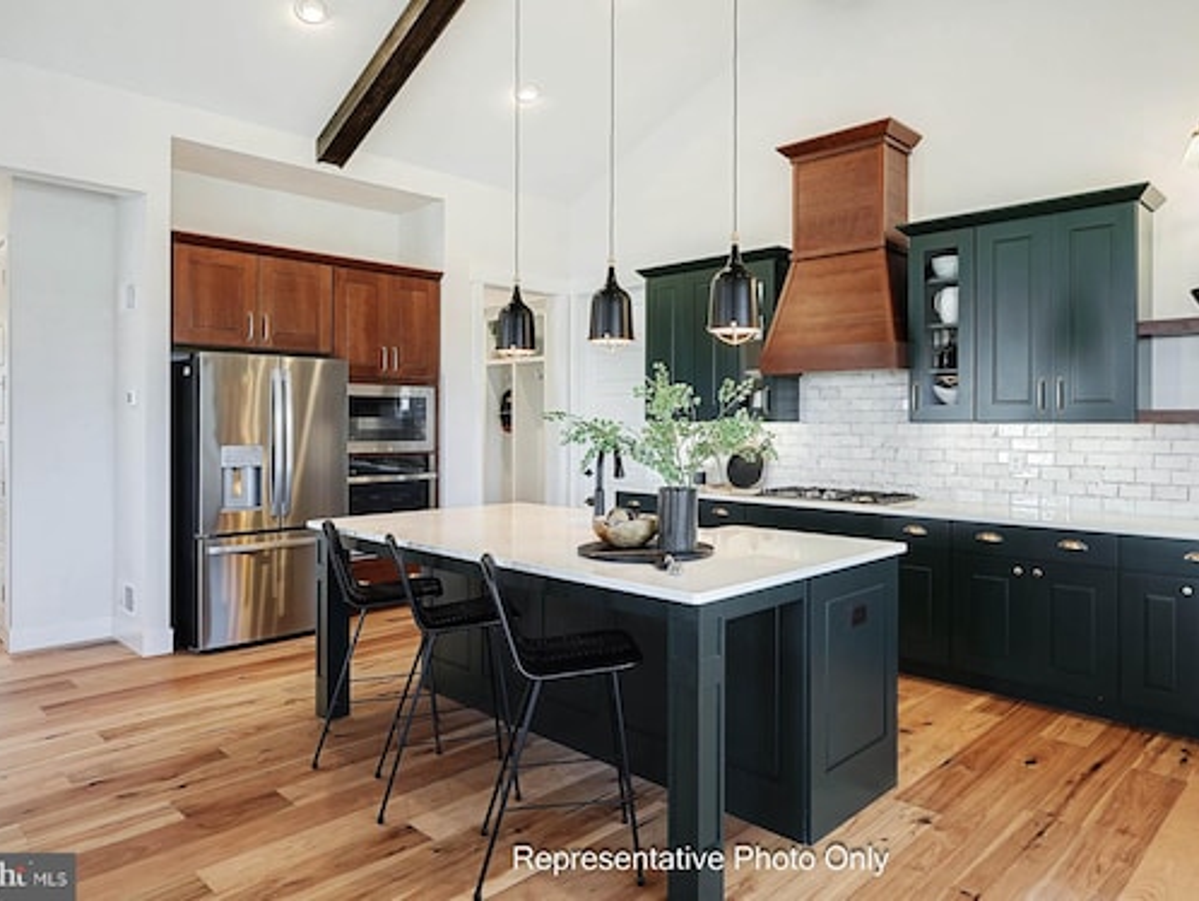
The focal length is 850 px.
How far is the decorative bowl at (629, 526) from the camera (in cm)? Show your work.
Edges: (592, 526), (657, 529)
Physical size ~ 21.8 cm
Size in pixels = sqrt((657 - 592)**2 + (529 - 526)**2) = 65 px
Distance = focal length * physical size / size in pixels = 850 * 21.8 / 65 = 285.1 cm
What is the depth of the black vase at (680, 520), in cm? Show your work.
Edges: (677, 485), (677, 555)
Physical size ~ 22.9 cm
Size in pixels = 555 - 485 = 70 px
Distance = focal length * physical size / size in pixels = 850 * 22.9 / 70 = 278.1 cm
